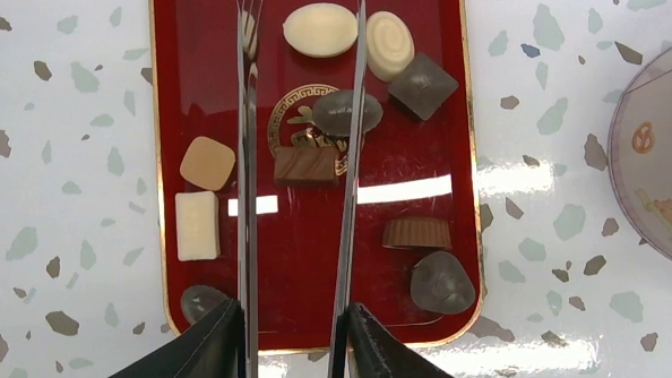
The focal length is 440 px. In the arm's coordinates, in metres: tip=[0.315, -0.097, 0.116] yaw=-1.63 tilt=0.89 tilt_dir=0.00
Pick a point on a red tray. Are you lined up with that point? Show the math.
Red tray: at (421, 161)
Where the gripper would land if lowered straight down: (313, 290)
Gap right in the image ≈ 0.061 m
Gap up in the image ≈ 0.072 m
Image right, in the arm's axes = (cos(yaw), sin(yaw)) = (cos(-1.63), sin(-1.63)) = (-0.059, -0.998)
Image up, in the arm's axes = (-sin(yaw), cos(yaw)) = (0.998, -0.059)
Move = gap right × image right + gap up × image up = 0.061 × (-0.059, -0.998) + 0.072 × (0.998, -0.059) = (0.068, -0.065) m
Target = tip + move = (0.315, -0.097) + (0.068, -0.065) = (0.383, -0.162) m
Distance to move = √(0.068² + (-0.065)²) = 0.094 m
Lined up (within 0.02 m)? 0.094 ≥ 0.02, so no
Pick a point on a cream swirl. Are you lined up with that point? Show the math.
Cream swirl: at (392, 50)
Where the gripper would land if lowered straight down: (313, 290)
Gap right in the image ≈ 0.043 m
Gap up in the image ≈ 0.128 m
Image right, in the arm's axes = (cos(yaw), sin(yaw)) = (cos(-1.63), sin(-1.63)) = (-0.059, -0.998)
Image up, in the arm's axes = (-sin(yaw), cos(yaw)) = (0.998, -0.059)
Move = gap right × image right + gap up × image up = 0.043 × (-0.059, -0.998) + 0.128 × (0.998, -0.059) = (0.125, -0.050) m
Target = tip + move = (0.315, -0.097) + (0.125, -0.050) = (0.440, -0.147) m
Distance to move = √(0.125² + (-0.050)²) = 0.135 m
Lined up (within 0.02 m)? 0.135 ≥ 0.02, so no
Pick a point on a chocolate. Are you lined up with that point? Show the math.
Chocolate: at (424, 86)
Where the gripper would land if lowered straight down: (313, 290)
Gap right in the image ≈ 0.059 m
Gap up in the image ≈ 0.107 m
Image right, in the arm's axes = (cos(yaw), sin(yaw)) = (cos(-1.63), sin(-1.63)) = (-0.059, -0.998)
Image up, in the arm's axes = (-sin(yaw), cos(yaw)) = (0.998, -0.059)
Move = gap right × image right + gap up × image up = 0.059 × (-0.059, -0.998) + 0.107 × (0.998, -0.059) = (0.103, -0.065) m
Target = tip + move = (0.315, -0.097) + (0.103, -0.065) = (0.418, -0.162) m
Distance to move = √(0.103² + (-0.065)²) = 0.122 m
Lined up (within 0.02 m)? 0.122 ≥ 0.02, so no
